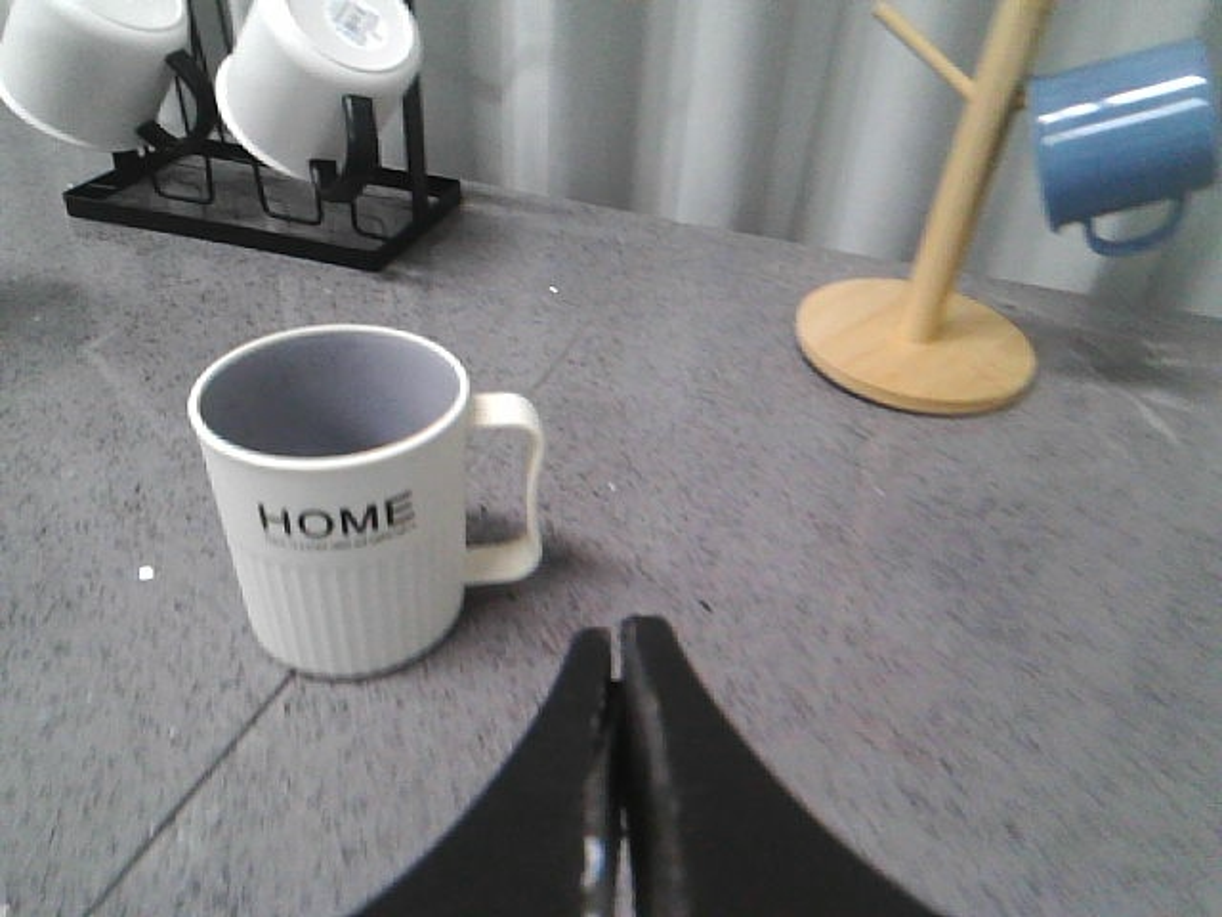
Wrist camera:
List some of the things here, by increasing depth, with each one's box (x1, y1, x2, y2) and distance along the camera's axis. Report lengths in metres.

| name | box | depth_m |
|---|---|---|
| white HOME mug | [187, 325, 544, 676] | 0.260 |
| blue mug | [1027, 40, 1220, 256] | 0.395 |
| white cup | [216, 0, 422, 180] | 0.488 |
| wooden mug tree | [796, 0, 1056, 415] | 0.506 |
| white cup | [0, 0, 214, 153] | 0.530 |
| black metal rack | [63, 0, 460, 271] | 0.659 |

